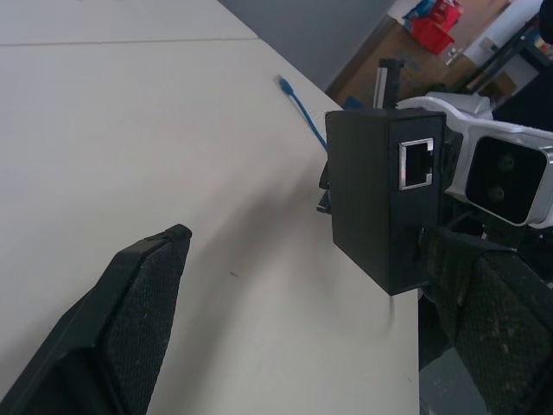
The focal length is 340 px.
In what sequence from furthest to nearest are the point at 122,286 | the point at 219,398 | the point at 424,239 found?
1. the point at 219,398
2. the point at 424,239
3. the point at 122,286

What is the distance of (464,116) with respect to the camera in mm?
193

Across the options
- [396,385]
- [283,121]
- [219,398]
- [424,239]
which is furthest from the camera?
[283,121]

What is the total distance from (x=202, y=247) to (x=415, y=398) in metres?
0.188

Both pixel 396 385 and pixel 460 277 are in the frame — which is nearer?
pixel 460 277

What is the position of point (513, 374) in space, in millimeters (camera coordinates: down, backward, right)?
(31, -63, 44)

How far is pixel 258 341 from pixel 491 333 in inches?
5.75

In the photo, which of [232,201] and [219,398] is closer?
[219,398]

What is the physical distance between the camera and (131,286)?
0.217 feet

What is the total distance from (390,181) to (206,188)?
169mm

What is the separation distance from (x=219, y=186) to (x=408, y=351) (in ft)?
0.657

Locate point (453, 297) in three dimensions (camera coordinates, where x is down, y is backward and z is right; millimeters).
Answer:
(22, -83, 43)

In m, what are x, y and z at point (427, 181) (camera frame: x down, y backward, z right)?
(-0.010, -0.116, 0.051)

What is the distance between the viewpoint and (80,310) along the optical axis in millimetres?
61

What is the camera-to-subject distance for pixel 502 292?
66 millimetres

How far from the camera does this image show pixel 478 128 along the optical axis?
7.24 inches

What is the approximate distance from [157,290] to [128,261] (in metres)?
0.010

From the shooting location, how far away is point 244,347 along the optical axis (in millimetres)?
187

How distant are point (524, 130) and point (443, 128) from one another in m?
0.093

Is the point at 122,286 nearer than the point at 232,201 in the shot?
Yes

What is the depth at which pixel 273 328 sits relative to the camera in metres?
0.208

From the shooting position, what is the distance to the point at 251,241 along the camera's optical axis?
24.7cm

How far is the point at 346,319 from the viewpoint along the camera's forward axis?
25.2 centimetres
